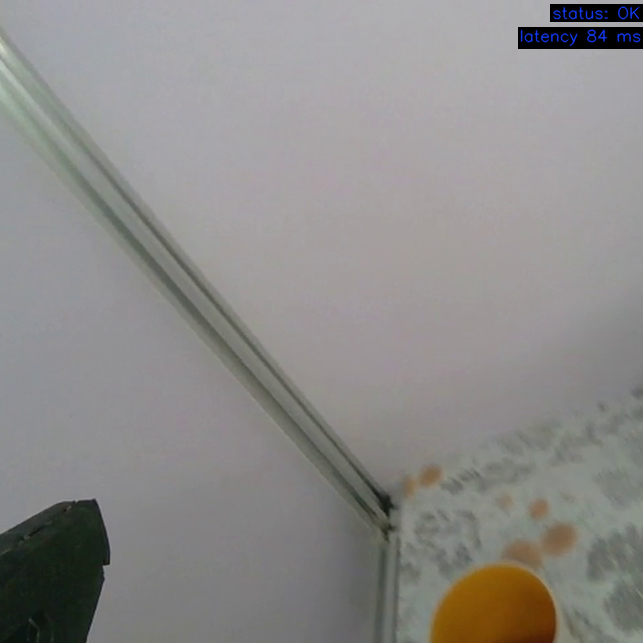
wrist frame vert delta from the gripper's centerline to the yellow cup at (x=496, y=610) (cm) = 27.4 down
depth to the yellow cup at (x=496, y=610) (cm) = 39.3
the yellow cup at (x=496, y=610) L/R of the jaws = right
